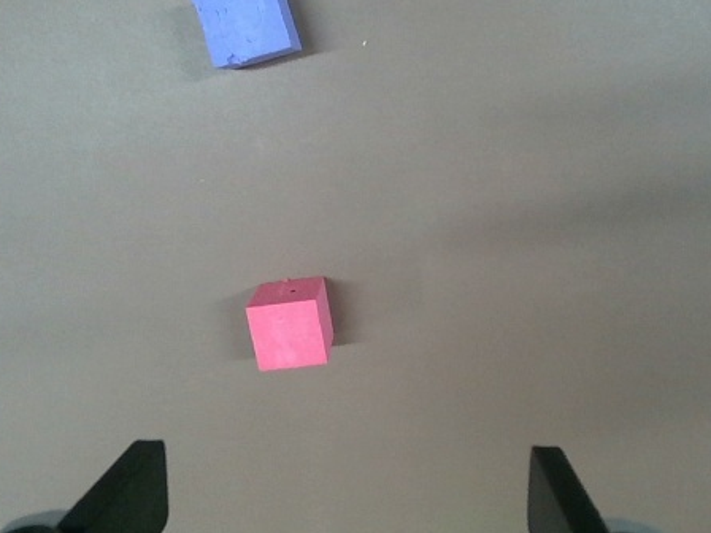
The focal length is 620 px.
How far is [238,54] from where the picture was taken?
0.459m

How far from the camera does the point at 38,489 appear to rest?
2.142 feet

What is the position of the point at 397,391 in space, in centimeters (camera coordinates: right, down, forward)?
(4.1, 12.0, 59.9)

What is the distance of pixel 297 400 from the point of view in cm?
60.8

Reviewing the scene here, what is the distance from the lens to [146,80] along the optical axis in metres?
0.524

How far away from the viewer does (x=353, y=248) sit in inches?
22.01

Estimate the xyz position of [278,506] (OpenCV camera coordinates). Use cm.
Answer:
(-7.9, 24.8, 64.6)

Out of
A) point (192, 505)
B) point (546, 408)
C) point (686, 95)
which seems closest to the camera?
point (686, 95)

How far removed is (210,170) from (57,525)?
1.481 ft

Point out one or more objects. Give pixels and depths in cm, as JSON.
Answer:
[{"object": "purple-blue cube", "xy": [243, 18], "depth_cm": 45.0}, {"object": "red-pink cube", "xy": [289, 327], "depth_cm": 52.2}]

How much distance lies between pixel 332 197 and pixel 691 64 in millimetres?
325

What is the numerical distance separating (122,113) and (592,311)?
45.7 cm

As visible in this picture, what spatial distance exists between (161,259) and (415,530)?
378 mm

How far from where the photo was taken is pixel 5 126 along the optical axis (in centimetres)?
54.3

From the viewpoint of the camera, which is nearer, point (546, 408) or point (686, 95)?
point (686, 95)

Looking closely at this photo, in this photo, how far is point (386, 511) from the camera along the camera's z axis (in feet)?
2.102

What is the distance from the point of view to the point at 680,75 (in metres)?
0.498

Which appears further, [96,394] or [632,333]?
[96,394]
